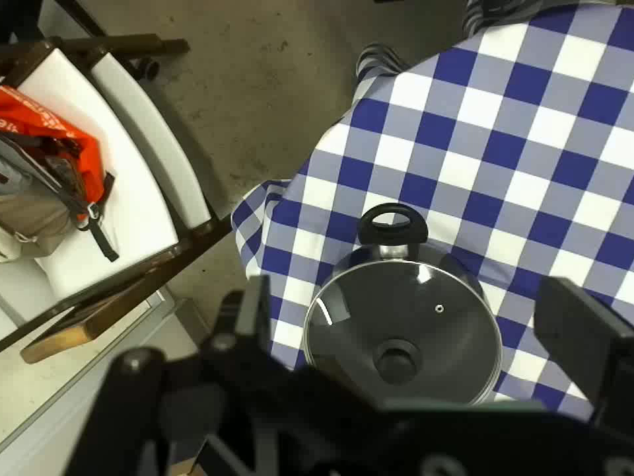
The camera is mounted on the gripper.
Q1. At what distance from the camera does the small vent at x=440, y=309 appear, in cm?
A1. 58.5

Q2. What's the z-distance of the spot at pixel x=265, y=416 from the camera, in cm?
A2. 9.5

Q3. Q: distance between the small vent at x=440, y=309 and the spot at pixel x=181, y=403, in cm?
A3. 51.1

